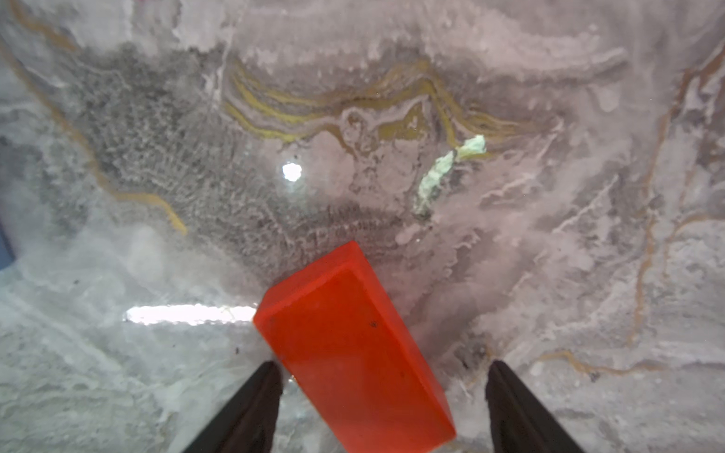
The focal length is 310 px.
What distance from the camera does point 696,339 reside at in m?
0.103

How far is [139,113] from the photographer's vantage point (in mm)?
79

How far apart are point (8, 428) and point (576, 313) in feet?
0.587

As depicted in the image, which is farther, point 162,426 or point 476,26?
point 162,426

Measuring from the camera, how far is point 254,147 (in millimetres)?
82

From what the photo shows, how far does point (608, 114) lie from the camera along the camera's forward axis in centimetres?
8.0

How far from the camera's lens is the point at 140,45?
0.074m

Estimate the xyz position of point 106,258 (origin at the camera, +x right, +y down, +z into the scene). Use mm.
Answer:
(-69, 8, 90)

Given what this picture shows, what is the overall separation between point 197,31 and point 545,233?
0.344 feet

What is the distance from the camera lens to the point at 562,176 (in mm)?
85

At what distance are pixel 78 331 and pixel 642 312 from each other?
0.564 feet

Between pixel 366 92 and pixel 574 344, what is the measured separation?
100 millimetres

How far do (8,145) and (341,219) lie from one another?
0.273ft

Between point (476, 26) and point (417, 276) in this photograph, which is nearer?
point (476, 26)

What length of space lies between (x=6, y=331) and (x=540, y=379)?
161 millimetres

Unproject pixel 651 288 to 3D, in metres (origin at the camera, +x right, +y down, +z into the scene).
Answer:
(0.092, 0.018, 0.097)

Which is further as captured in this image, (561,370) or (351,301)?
(561,370)

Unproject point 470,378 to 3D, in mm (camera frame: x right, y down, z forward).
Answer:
(36, 46, 106)

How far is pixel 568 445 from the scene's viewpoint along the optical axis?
2.58 inches

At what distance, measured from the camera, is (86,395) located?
104 mm

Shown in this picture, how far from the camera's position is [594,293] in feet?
0.318
